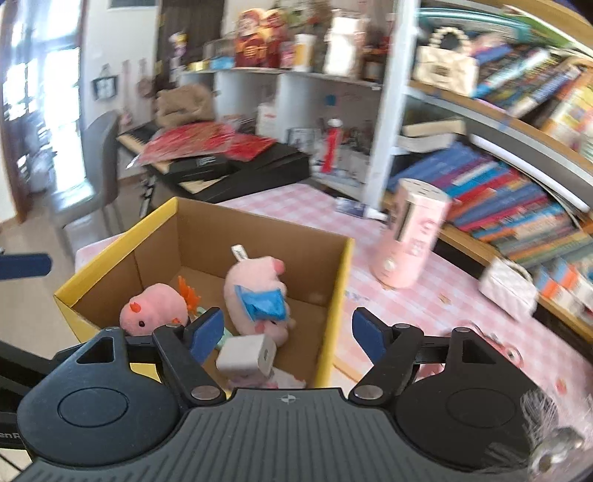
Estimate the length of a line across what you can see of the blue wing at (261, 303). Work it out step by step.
True size ≈ 4.4 cm
Endpoints: (241, 303), (285, 303)
Size in pixels = 285 − 241 = 44 px
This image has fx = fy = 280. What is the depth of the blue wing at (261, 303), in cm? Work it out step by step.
Depth = focal length × true size / size in pixels = 280 × 4.4 / 44 = 28.0 cm
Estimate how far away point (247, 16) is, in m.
0.67
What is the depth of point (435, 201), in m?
0.33
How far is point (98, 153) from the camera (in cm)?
110.2
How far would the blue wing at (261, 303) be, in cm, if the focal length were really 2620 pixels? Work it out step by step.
Depth = focal length × true size / size in pixels = 2620 × 4.4 / 44 = 262.0 cm
